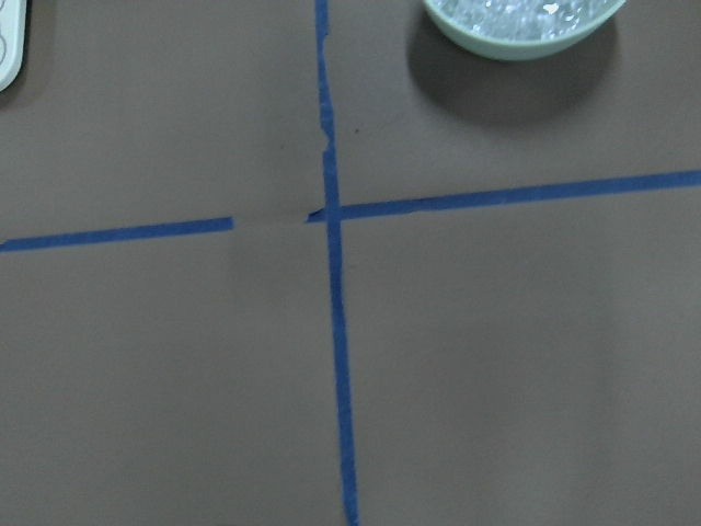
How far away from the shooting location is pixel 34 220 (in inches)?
15.24

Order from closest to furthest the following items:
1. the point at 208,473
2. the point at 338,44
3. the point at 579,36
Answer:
the point at 579,36 < the point at 208,473 < the point at 338,44

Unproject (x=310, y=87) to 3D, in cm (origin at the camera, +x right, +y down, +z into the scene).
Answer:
(-3.0, -12.5, 36.3)

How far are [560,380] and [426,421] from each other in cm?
8.6

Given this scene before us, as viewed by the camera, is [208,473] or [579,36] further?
[208,473]

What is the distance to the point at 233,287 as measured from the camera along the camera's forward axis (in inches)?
13.93

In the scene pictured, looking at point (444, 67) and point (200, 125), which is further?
point (200, 125)

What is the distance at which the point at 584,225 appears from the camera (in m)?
0.320

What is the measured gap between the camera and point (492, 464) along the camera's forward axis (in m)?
0.312

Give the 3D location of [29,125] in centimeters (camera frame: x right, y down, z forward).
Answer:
(-25.5, -10.7, 39.9)

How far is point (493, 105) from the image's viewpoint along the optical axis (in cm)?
33.9

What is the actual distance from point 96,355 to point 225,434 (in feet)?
0.368

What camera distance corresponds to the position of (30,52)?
0.407 meters

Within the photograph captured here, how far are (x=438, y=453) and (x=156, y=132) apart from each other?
0.991 ft

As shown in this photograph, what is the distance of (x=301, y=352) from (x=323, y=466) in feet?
0.244

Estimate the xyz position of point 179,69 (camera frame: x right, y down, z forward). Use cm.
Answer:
(-13.0, -14.5, 38.2)

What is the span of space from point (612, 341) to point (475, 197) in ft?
0.400

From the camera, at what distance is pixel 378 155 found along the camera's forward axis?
34.8 centimetres

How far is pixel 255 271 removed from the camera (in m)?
0.353

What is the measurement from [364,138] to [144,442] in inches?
10.24

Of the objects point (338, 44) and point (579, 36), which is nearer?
point (579, 36)

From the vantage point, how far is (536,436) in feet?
1.015

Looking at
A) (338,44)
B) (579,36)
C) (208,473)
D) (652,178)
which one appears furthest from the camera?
(338,44)
